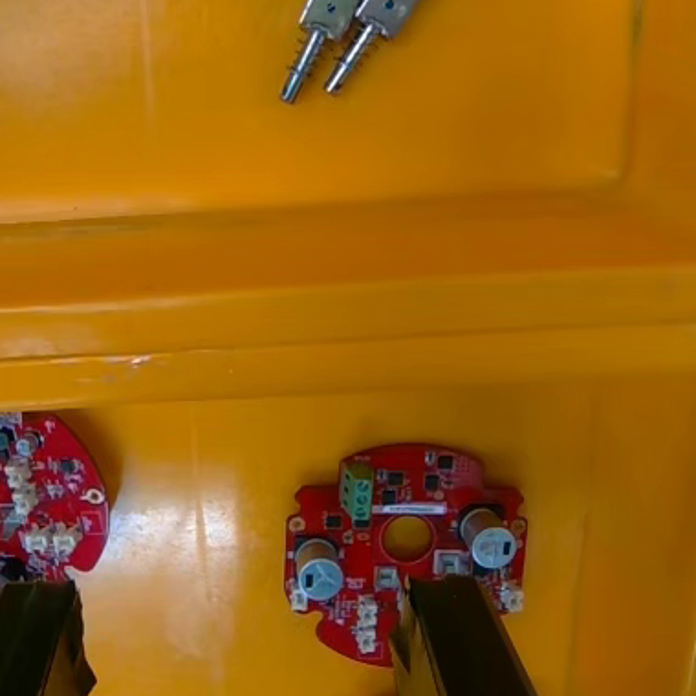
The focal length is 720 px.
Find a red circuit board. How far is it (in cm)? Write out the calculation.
Pixel: (369, 603)
Endpoints: (286, 595), (521, 496)
Size in pixels = sqrt((521 - 286)^2 + (595 - 496)^2) = 255 px
Physical size: about 9.5 cm
Depth = focal length * physical size / size in pixels = 720 * 9.5 / 255 = 26.8 cm
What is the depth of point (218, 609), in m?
0.289
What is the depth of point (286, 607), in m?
0.288
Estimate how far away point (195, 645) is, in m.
0.295
